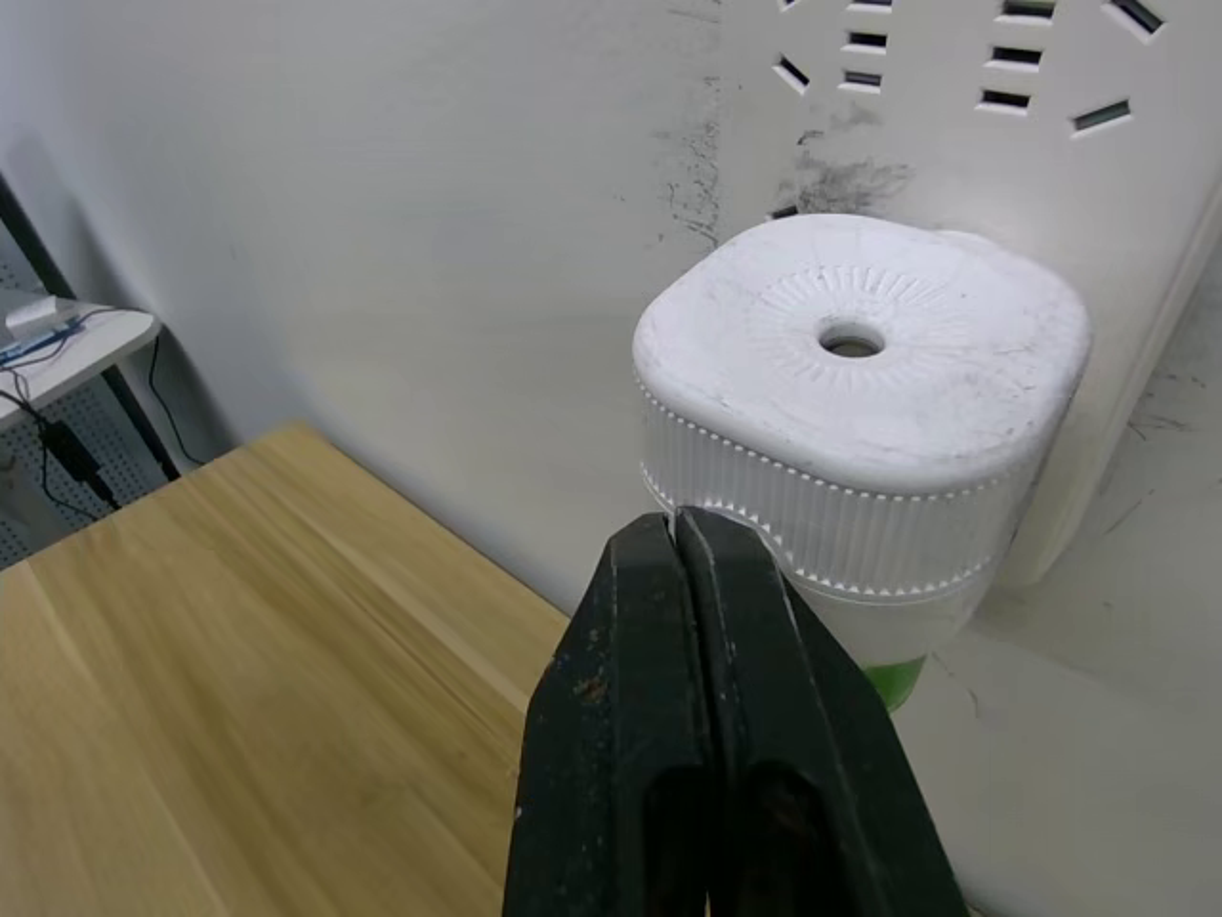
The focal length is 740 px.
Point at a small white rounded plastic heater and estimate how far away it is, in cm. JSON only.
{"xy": [860, 381], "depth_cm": 9.3}
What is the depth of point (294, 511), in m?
0.470
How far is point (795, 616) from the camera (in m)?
0.071
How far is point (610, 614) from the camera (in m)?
0.072
